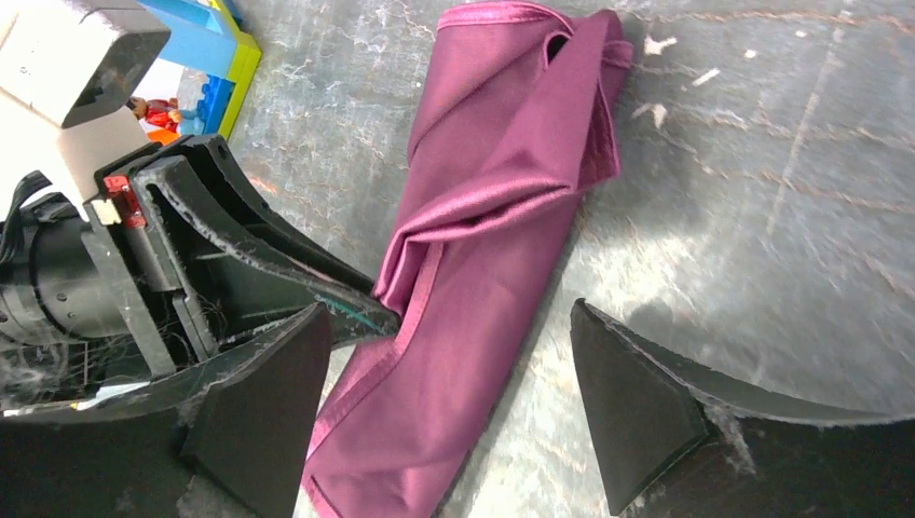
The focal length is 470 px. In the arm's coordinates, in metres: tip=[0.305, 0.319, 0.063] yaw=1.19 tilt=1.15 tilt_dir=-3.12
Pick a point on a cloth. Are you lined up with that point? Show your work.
Cloth: at (509, 151)
Spot straight below the gripper: (522, 313)
Offset right in the image ≈ 0.018 m, ignoring height (the point only appears left of the landing spot because of the viewpoint)
Offset up in the image ≈ 0.051 m
Image right, in the arm's axes = (cos(yaw), sin(yaw)) = (cos(1.19), sin(1.19)) = (0.372, 0.928)
Image up, in the arm's axes = (-sin(yaw), cos(yaw)) = (-0.928, 0.372)
Move = offset right · image right + offset up · image up = 0.018 · (0.372, 0.928) + 0.051 · (-0.928, 0.372) = (-0.041, 0.036) m
Goal = tip + move = (0.305, 0.319) + (-0.041, 0.036) = (0.264, 0.355) m
Distance to move = √((-0.041)² + 0.036²) = 0.055 m
Lined up (within 0.02 m)? 0.055 ≥ 0.02, so no
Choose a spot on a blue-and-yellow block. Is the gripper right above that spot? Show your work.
Blue-and-yellow block: at (210, 48)
Spot straight below the gripper: (522, 313)
Offset right in the image ≈ -0.265 m
Offset up in the image ≈ 0.204 m
Image right, in the arm's axes = (cos(yaw), sin(yaw)) = (cos(1.19), sin(1.19)) = (0.372, 0.928)
Image up, in the arm's axes = (-sin(yaw), cos(yaw)) = (-0.928, 0.372)
Move = offset right · image right + offset up · image up = -0.265 · (0.372, 0.928) + 0.204 · (-0.928, 0.372) = (-0.288, -0.170) m
Goal = tip + move = (0.305, 0.319) + (-0.288, -0.170) = (0.017, 0.149) m
Distance to move = √((-0.288)² + (-0.170)²) = 0.334 m
Lined up (within 0.02 m)? 0.334 ≥ 0.02, so no
